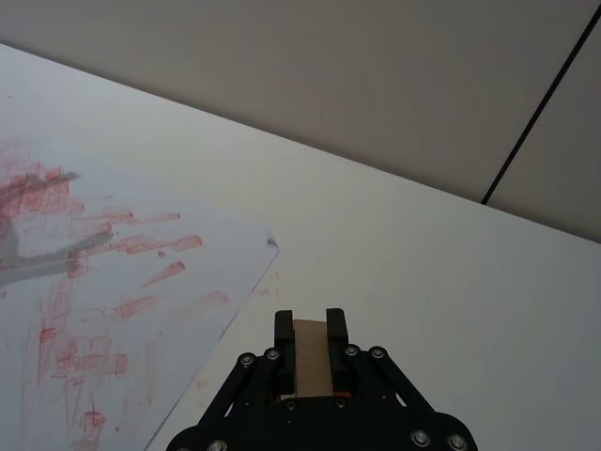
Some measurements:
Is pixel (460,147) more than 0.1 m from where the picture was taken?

yes

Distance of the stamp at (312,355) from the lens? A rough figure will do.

0.15 m

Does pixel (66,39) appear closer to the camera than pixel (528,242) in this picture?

no

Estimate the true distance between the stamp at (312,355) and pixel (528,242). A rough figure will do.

0.26 m

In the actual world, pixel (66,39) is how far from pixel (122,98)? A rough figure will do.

0.12 m

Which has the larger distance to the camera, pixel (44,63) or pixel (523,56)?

pixel (44,63)

